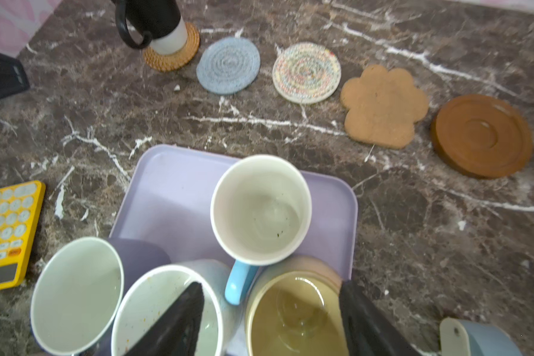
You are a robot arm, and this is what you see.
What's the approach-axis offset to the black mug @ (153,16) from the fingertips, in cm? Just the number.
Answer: 29.6
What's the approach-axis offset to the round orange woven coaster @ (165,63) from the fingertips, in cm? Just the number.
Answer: 33.6
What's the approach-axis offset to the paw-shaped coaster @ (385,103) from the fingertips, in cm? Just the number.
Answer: 23.4
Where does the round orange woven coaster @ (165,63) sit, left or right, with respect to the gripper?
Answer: left
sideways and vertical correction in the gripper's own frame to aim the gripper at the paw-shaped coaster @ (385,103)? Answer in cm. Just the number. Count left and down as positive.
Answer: (-16.8, -4.8)
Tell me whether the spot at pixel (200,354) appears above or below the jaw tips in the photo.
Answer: below
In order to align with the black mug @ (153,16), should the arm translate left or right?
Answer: left
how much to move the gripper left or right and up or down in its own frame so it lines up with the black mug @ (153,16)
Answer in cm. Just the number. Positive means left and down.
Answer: (16.3, -15.2)
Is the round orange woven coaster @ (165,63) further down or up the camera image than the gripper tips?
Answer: up
